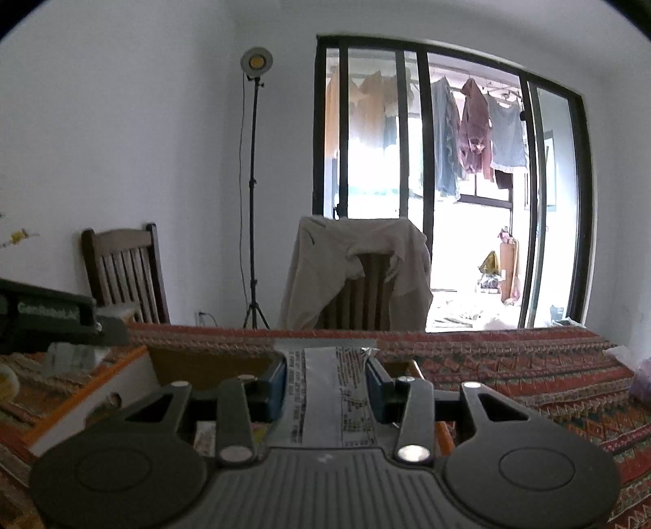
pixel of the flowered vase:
not in the image
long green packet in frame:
false
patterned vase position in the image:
no patterned vase in this image
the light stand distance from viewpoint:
5.1 feet
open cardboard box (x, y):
195,362
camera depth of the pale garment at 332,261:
3.6 feet
